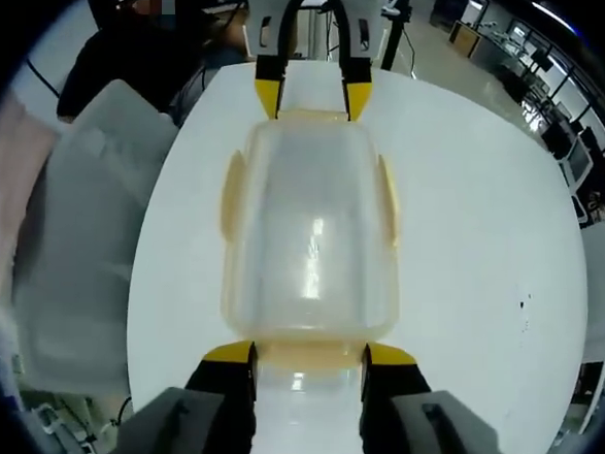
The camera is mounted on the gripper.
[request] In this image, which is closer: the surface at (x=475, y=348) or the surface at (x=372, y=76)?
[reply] the surface at (x=475, y=348)
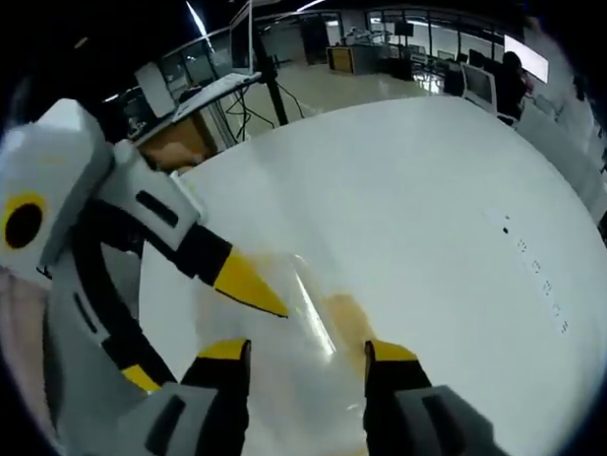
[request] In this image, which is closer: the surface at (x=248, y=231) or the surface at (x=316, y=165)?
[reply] the surface at (x=248, y=231)
